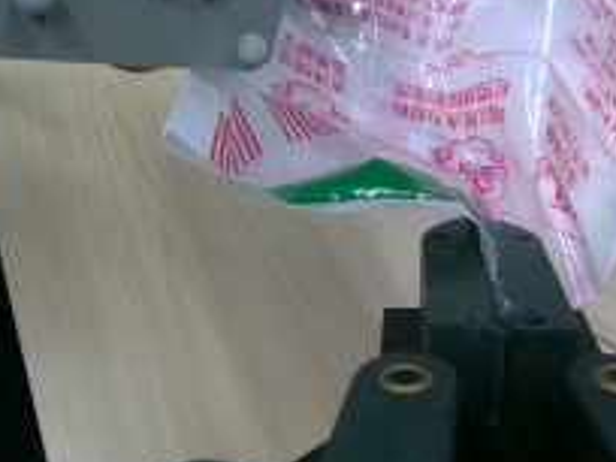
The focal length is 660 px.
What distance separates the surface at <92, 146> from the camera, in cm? 36.1 cm
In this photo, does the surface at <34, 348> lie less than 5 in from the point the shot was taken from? no
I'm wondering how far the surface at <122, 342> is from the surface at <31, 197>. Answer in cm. 9.7 cm
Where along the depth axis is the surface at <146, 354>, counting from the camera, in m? 0.283 m
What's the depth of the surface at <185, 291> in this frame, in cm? 30.2 cm
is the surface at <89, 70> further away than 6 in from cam yes
